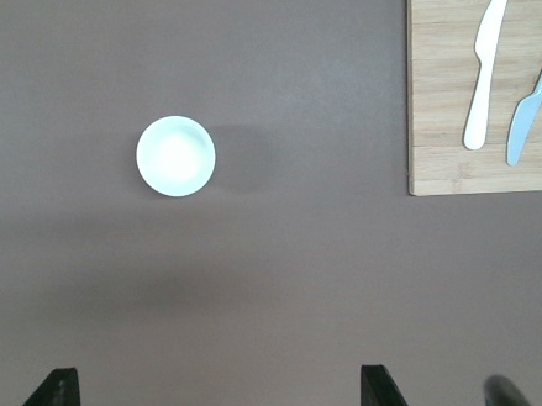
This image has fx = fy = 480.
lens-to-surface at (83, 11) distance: 20.1 inches.
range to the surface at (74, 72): 20.4 inches.
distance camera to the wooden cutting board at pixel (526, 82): 20.7 inches.
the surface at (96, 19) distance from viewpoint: 20.1 inches.
